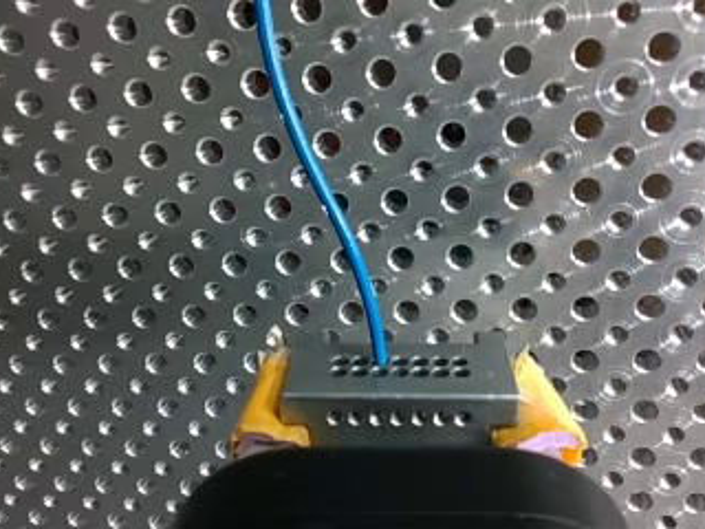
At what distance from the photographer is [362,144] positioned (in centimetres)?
21.2

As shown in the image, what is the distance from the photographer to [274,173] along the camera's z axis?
22.2cm

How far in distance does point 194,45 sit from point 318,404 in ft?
0.46

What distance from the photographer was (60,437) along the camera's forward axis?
28.8 cm

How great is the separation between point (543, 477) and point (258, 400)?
60 millimetres

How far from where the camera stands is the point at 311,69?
20.8 cm

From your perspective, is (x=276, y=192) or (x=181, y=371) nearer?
(x=276, y=192)

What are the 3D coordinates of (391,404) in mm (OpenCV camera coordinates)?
(7, 24, 114)

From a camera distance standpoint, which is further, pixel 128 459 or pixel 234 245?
pixel 128 459

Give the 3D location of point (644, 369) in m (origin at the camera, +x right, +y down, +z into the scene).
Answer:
(0.100, 0.036, 0.222)

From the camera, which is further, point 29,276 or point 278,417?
point 29,276

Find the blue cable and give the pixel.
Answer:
(322, 186)

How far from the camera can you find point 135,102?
0.23 m

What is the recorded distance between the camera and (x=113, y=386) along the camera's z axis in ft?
0.89

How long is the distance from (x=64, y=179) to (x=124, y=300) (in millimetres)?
48

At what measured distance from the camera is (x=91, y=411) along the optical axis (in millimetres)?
279

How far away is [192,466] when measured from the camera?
0.28m

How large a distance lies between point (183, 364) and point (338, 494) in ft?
0.64
